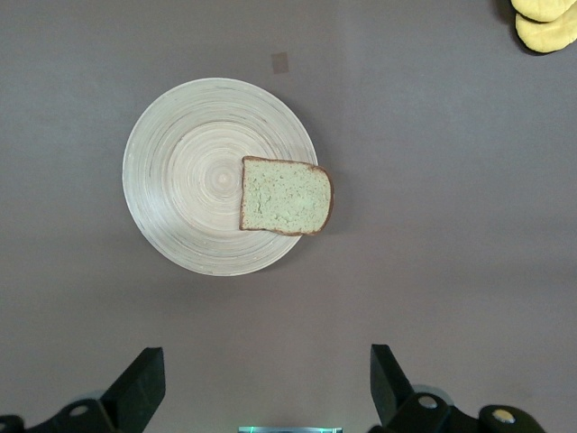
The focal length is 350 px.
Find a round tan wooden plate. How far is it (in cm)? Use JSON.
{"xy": [185, 172], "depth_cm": 56.2}
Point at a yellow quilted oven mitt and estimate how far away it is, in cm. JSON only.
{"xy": [545, 17], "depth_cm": 48.5}
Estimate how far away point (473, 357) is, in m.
0.609
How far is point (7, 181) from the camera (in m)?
0.580
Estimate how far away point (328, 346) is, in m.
0.614
